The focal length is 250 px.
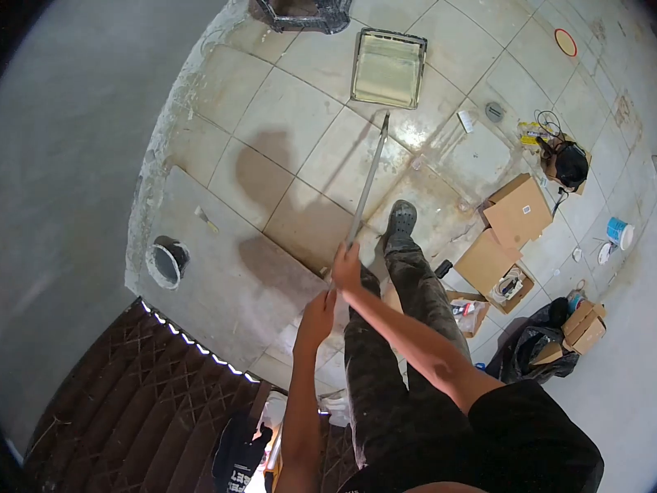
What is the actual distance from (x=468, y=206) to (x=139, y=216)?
6.259ft

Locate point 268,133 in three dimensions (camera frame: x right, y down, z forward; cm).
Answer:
(-28.3, -52.4, 106.7)

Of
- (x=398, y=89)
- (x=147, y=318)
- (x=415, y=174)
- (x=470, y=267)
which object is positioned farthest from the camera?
(x=147, y=318)

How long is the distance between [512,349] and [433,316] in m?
1.19

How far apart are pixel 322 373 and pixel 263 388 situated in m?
0.56

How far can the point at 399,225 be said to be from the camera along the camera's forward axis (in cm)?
109.1

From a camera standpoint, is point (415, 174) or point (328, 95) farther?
point (415, 174)

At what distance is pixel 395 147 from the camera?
1.02m

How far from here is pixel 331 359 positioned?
1568 millimetres

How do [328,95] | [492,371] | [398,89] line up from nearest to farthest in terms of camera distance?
[398,89]
[328,95]
[492,371]

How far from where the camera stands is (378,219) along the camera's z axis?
116.6cm

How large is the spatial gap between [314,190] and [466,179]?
708 mm

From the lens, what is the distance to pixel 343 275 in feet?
1.77

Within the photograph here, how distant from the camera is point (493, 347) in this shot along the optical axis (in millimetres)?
1396

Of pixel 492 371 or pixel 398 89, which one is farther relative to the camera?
pixel 492 371

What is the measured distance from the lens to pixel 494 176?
0.96 metres

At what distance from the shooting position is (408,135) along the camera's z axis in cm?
98.5

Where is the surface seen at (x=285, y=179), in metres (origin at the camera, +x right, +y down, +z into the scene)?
(-0.203, -0.312, 1.148)

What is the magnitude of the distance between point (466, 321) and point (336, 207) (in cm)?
100.5

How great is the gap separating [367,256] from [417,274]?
0.39 meters

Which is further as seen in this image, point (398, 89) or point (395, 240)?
point (395, 240)

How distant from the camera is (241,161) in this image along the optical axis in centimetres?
113.4

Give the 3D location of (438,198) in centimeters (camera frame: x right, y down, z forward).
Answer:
(50.0, -22.3, 107.0)
